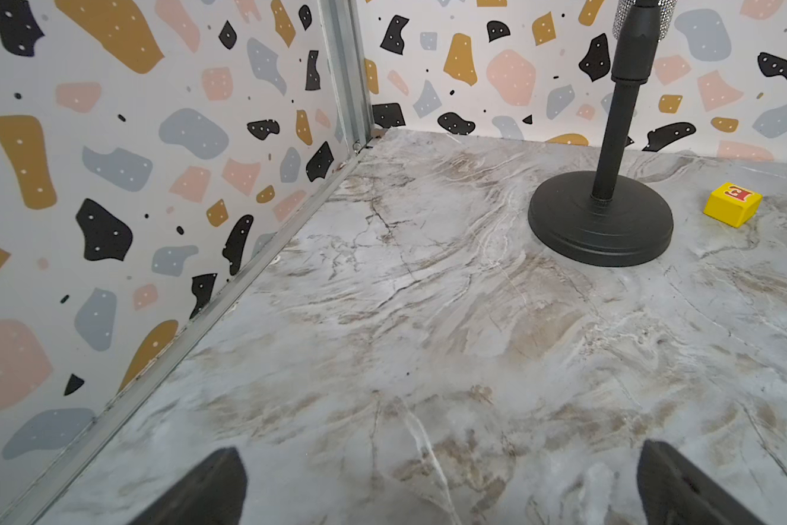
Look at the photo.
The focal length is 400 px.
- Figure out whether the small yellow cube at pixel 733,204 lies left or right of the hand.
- Right
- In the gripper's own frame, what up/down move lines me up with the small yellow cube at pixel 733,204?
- 27 millimetres down
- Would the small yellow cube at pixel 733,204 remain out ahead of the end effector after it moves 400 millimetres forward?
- No
